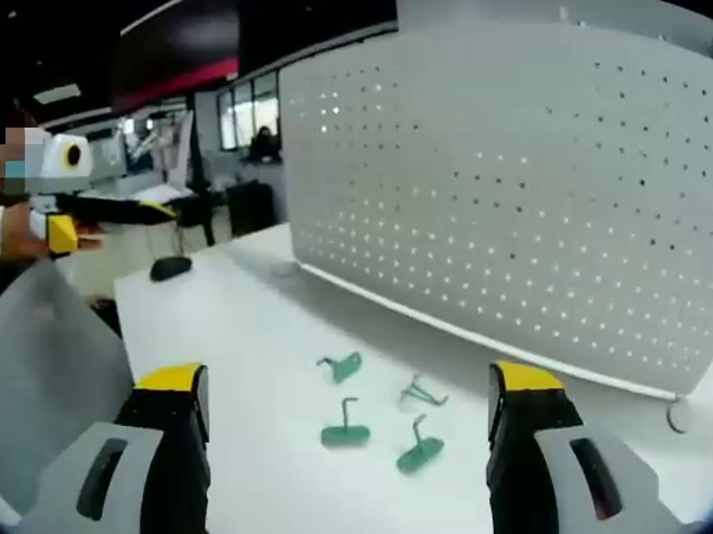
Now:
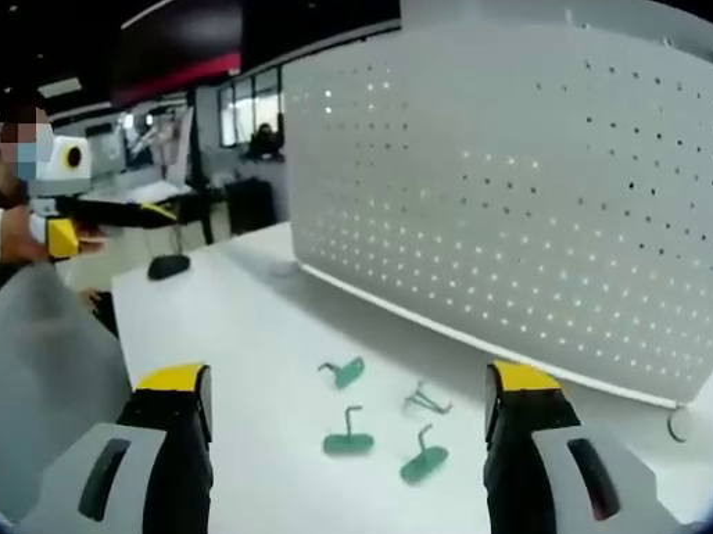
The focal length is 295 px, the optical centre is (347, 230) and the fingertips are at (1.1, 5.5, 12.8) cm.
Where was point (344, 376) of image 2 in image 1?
[342, 371]
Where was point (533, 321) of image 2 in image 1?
[527, 313]
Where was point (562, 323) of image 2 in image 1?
[556, 316]
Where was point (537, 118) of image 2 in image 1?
[527, 115]
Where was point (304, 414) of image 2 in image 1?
[302, 408]
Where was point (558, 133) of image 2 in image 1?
[550, 130]
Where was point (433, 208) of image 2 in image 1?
[425, 206]
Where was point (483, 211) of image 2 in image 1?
[474, 207]
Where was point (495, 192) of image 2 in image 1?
[485, 187]
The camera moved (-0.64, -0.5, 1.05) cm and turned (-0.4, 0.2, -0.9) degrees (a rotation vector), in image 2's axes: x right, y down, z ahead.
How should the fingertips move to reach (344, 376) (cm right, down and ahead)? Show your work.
In image 1: (342, 371)
Lens distortion: small
Corrected for the turn = (342, 371) rotated by (0.4, -0.2, 0.9) degrees = (339, 368)
Disparity in y = 368 - 376 = -8 px, too small to triangulate
Depth ~ 28.5 cm
Right of the camera ~ -0.3 cm
Down from the camera ~ 15.6 cm
Offset = (right, down, depth) - fingertips = (-0.3, 15.6, 28.5) - (1.1, 5.5, 12.8) = (-1.4, 10.1, 15.7) cm
Is that point where the fingertips would close? no
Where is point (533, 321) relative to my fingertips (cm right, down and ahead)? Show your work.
In image 1: (527, 313)
Lens distortion: too large to triangulate
Depth ~ 27.1 cm
Right of the camera ~ 20.8 cm
Down from the camera ~ 10.2 cm
Offset = (right, down, depth) - fingertips = (20.8, 10.2, 27.1) - (1.1, 5.5, 12.8) = (19.7, 4.7, 14.3) cm
Is that point where the fingertips would close? no
